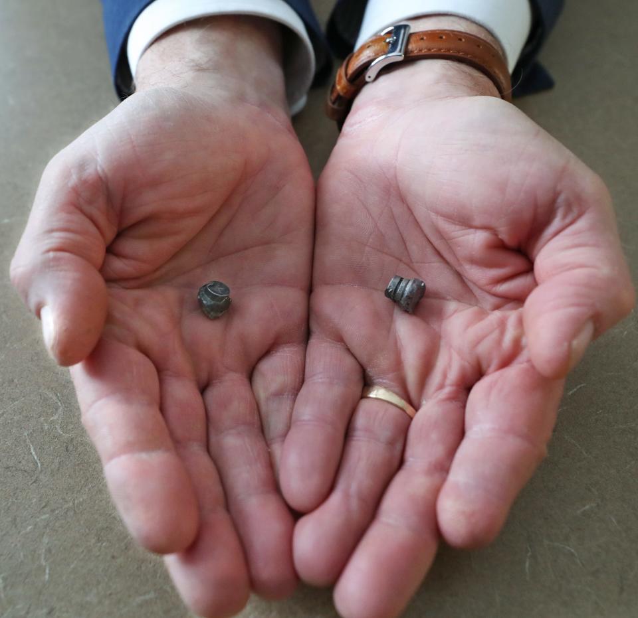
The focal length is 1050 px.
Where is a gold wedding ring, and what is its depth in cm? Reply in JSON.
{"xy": [388, 398], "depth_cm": 31.7}
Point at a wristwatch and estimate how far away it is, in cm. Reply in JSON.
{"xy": [413, 50], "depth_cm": 40.1}
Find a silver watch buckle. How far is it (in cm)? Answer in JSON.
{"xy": [392, 50], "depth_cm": 40.5}
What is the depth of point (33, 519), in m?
0.324
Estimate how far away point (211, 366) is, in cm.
32.3
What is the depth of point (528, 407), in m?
0.292
